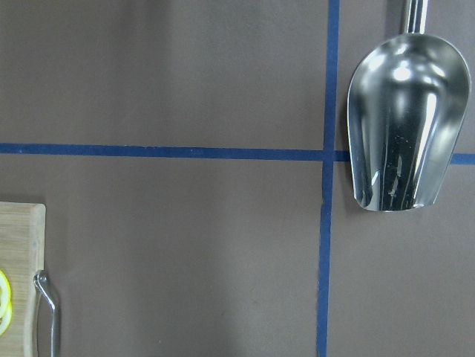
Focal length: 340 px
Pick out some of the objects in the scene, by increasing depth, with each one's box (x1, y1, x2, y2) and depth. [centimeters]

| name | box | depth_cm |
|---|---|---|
| metal scoop | [347, 0, 471, 211] | 28.0 |
| yellow ring | [0, 270, 11, 318] | 30.3 |
| yellow ring | [0, 302, 13, 336] | 30.5 |
| wooden board | [0, 202, 45, 357] | 30.7 |
| curved metal handle | [33, 270, 60, 357] | 31.5 |

